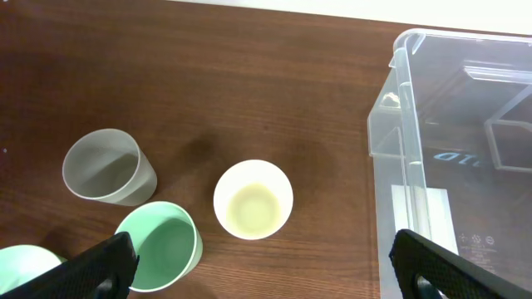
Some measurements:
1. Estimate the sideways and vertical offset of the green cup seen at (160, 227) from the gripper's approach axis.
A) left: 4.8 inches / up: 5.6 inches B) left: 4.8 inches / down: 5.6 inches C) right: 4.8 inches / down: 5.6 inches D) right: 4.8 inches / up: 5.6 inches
B
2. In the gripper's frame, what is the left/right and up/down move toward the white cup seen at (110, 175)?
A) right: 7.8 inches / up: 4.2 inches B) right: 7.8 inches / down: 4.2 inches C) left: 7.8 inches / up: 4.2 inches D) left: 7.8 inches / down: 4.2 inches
D
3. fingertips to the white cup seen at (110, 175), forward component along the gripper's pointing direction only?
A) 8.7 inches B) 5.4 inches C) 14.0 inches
A
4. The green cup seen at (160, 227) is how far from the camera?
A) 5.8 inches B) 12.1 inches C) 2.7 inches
B
